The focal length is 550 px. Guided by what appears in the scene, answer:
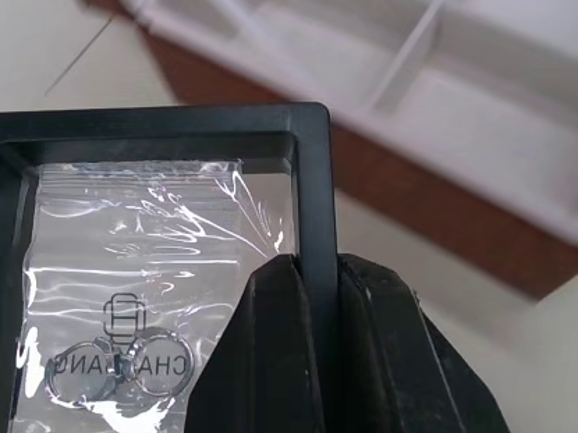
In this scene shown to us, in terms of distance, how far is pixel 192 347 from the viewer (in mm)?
99

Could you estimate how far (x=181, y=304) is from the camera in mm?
101

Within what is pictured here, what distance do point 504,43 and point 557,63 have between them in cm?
2.0

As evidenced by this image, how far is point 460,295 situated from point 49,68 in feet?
0.695

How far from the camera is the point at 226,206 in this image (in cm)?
10.6

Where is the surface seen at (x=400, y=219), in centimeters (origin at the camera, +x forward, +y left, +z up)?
(20.0, -4.0, -0.1)

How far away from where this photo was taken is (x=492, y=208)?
0.157 m

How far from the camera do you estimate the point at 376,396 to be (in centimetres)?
6.6

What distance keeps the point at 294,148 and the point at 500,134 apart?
13.6cm

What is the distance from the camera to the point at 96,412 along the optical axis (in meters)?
0.095

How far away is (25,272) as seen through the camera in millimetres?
102

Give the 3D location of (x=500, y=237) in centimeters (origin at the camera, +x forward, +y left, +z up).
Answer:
(16.8, -6.4, -0.6)

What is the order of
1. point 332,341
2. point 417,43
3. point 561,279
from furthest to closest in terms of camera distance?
1. point 417,43
2. point 561,279
3. point 332,341

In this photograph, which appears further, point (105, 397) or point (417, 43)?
point (417, 43)

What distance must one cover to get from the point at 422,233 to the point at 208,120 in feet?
0.387

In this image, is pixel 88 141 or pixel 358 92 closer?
pixel 88 141

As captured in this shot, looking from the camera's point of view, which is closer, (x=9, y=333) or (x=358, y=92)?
(x=9, y=333)

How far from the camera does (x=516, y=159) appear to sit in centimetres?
20.7

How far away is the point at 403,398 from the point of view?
0.063 m

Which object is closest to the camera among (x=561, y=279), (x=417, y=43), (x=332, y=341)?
(x=332, y=341)

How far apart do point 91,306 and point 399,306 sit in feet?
0.187

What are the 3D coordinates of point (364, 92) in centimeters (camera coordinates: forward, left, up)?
(22.2, -3.0, 5.0)
